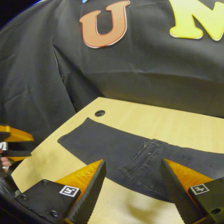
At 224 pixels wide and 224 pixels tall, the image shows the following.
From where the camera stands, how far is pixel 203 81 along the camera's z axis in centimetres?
31.8

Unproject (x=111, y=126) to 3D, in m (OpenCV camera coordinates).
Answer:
(-0.002, 0.070, 0.485)

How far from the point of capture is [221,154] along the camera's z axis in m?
0.20

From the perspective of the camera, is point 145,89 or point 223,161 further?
point 145,89

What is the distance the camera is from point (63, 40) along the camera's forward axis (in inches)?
24.96

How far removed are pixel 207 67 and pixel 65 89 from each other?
3.169ft

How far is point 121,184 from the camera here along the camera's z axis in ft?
0.79

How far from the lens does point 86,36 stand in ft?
1.77

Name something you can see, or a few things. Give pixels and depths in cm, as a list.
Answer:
- wooden table (187, 126): 37.0 cm

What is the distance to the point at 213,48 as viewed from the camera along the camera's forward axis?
0.716 ft

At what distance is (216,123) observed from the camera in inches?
12.78

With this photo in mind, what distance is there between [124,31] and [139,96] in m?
0.39

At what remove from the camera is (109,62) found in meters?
0.56

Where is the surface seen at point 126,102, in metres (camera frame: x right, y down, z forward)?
(0.082, -0.058, 0.637)

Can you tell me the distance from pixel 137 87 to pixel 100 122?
0.27 meters

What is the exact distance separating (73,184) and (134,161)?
0.743 feet

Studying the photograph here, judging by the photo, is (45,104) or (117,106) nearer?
(117,106)

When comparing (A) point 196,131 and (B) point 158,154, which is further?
(A) point 196,131
